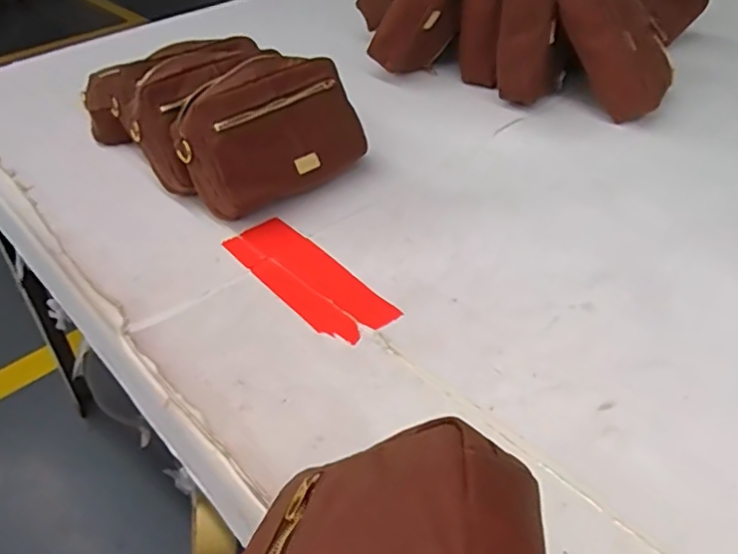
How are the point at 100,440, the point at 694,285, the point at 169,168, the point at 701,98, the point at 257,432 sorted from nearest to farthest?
the point at 257,432
the point at 694,285
the point at 169,168
the point at 701,98
the point at 100,440

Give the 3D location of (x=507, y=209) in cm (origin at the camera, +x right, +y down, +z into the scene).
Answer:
(14.6, -7.2, 65.0)

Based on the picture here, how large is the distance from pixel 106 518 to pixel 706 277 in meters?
1.415

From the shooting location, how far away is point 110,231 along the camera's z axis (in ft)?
1.946

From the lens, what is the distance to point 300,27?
4.357ft

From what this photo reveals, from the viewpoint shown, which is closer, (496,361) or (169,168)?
(496,361)

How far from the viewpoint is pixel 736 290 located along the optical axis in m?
0.537

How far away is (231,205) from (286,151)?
79mm

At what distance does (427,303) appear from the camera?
0.537 m

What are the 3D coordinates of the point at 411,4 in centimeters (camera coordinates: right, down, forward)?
(5.9, -38.2, 84.1)

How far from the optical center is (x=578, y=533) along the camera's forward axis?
0.374 meters

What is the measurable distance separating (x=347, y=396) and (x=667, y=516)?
219mm

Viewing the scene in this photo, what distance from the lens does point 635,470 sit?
409 millimetres

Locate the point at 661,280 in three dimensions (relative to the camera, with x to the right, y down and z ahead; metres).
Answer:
(0.259, 0.003, 0.554)

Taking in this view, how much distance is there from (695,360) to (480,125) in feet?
1.367

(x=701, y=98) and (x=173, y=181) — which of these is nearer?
(x=173, y=181)

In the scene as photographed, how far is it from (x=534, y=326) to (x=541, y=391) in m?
0.072

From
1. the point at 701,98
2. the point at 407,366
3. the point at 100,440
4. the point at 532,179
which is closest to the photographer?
the point at 407,366

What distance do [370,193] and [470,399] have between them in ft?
0.888

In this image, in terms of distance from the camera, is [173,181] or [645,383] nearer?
[645,383]

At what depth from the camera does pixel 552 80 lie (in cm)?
82.2

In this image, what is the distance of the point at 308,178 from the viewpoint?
63.4 cm

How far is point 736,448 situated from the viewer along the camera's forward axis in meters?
0.424
